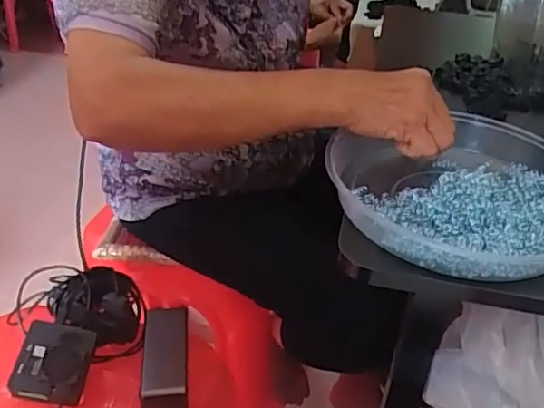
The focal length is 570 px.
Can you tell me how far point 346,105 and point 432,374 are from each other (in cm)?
25.3

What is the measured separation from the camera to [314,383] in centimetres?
110.1

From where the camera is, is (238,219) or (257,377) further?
(257,377)

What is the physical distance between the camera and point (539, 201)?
479mm

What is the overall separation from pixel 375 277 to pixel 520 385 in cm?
15.0

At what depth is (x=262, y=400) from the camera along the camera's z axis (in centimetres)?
97.1

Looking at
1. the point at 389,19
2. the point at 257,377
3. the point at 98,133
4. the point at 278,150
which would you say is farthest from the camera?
the point at 389,19

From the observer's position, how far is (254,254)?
793 millimetres

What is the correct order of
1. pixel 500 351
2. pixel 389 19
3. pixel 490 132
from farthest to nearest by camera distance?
pixel 389 19, pixel 490 132, pixel 500 351

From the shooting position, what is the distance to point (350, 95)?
0.51 metres

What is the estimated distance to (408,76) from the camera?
0.53 m

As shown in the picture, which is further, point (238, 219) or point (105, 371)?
point (238, 219)

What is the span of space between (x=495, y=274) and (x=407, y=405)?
0.19 m

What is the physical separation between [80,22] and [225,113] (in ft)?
0.55

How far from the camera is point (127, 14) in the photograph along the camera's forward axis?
533 millimetres

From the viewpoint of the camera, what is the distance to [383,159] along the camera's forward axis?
59.6 centimetres

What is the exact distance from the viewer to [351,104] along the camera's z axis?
0.51 m

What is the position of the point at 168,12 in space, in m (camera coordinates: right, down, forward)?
(-0.108, -0.200, 0.601)

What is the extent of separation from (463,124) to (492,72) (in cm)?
28.0

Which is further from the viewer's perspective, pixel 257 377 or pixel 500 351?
pixel 257 377

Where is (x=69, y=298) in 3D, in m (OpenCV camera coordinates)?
(-0.258, 0.121, 0.744)

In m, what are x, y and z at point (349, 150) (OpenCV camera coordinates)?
(0.080, -0.056, 0.583)

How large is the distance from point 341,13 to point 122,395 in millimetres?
1249
